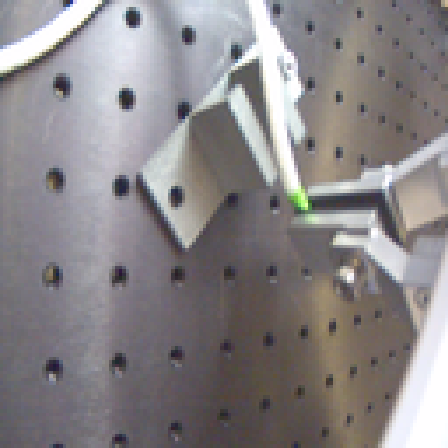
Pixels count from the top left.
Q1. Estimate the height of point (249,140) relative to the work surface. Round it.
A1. 3 centimetres

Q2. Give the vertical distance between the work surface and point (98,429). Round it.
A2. 0 centimetres

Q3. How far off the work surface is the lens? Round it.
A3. 13 centimetres

